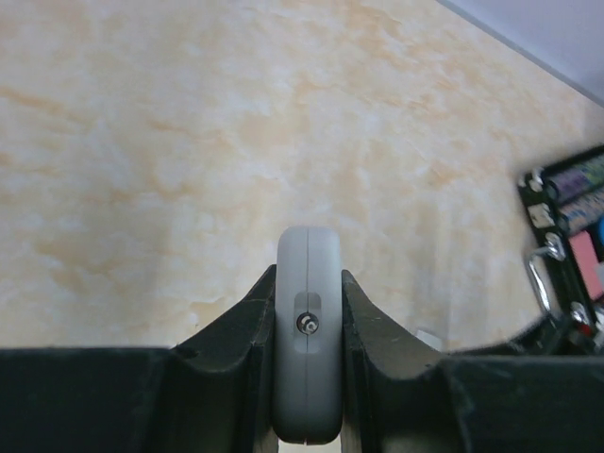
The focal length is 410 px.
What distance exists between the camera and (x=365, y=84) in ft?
1.532

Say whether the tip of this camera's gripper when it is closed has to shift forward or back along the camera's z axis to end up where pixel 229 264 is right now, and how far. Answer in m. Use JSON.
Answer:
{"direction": "forward", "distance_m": 0.212}

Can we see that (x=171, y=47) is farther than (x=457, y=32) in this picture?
No

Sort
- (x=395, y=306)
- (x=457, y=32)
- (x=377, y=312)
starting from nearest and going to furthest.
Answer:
1. (x=377, y=312)
2. (x=395, y=306)
3. (x=457, y=32)

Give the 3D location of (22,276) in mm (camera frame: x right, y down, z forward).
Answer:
(-201, 36, 293)

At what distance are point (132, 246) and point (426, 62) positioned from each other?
41.8 centimetres

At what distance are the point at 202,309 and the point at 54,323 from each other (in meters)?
0.107

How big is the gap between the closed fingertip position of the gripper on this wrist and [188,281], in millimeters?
219

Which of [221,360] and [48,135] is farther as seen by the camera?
[48,135]

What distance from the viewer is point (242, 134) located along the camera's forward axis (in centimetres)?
38.8

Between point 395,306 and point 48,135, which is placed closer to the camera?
point 48,135

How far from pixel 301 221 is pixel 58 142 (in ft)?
0.704

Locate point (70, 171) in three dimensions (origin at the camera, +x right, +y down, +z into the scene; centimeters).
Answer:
(-18.1, -4.3, 31.9)

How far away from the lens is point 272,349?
0.101m

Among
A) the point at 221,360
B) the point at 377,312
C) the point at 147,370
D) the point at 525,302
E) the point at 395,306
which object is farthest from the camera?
the point at 525,302

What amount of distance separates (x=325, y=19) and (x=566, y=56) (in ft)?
1.484

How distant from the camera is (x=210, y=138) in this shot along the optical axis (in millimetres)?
374

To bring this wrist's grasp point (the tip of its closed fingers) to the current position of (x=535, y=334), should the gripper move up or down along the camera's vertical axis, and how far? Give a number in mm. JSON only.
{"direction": "down", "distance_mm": 60}

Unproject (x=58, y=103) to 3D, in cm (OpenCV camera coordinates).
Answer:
(-19.3, -9.8, 32.3)

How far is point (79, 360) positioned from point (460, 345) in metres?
0.486

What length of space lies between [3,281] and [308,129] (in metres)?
0.290

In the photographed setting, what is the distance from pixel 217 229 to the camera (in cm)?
36.1

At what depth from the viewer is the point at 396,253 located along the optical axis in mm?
444

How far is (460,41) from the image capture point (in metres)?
0.556

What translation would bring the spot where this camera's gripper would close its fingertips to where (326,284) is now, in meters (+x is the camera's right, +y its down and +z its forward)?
(0.004, -0.005, -0.045)

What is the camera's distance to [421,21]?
529 millimetres

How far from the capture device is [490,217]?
1.707 ft
